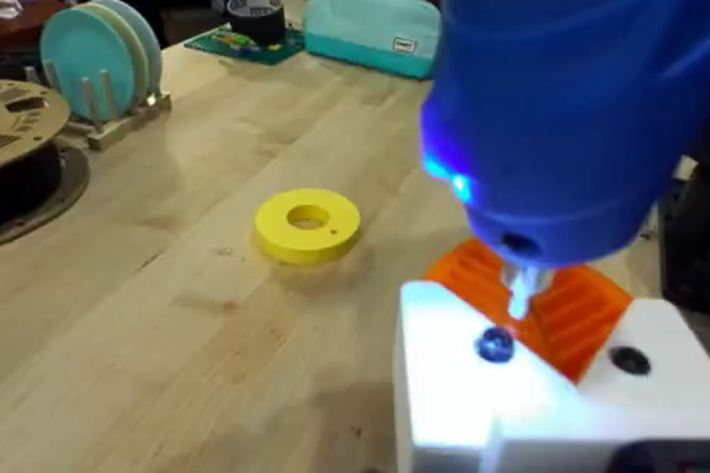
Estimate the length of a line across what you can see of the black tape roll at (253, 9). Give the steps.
Real size ≈ 8.2 cm
Edge pixels: (230, 22), (284, 17)
Size in the image = √((284 − 230)² + (22 − 17)²) = 54 px
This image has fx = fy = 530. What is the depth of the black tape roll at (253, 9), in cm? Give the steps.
Distance from the camera = focal length × real size ÷ size in the image = 530 × 8.2 ÷ 54 = 80.5 cm
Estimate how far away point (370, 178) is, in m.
0.537
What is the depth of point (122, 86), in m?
0.560
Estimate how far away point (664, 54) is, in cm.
6.9
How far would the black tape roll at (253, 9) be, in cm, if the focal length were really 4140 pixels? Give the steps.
Distance from the camera = focal length × real size ÷ size in the image = 4140 × 8.2 ÷ 54 = 628.7 cm
